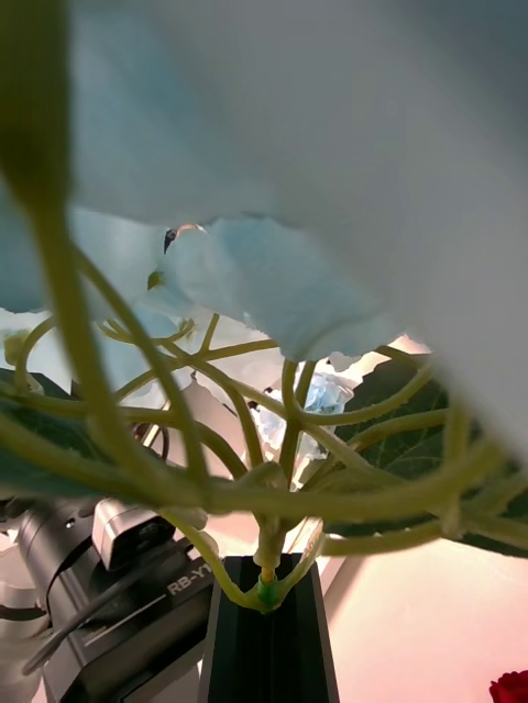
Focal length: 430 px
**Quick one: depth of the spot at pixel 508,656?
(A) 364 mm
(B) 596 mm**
A

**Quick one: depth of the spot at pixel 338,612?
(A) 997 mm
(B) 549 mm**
B

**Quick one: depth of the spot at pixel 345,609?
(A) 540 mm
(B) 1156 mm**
A

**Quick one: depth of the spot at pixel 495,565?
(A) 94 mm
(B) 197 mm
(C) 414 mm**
C

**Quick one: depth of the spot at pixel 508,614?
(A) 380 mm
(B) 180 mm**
A

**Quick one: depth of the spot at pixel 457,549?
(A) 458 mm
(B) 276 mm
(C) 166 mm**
A

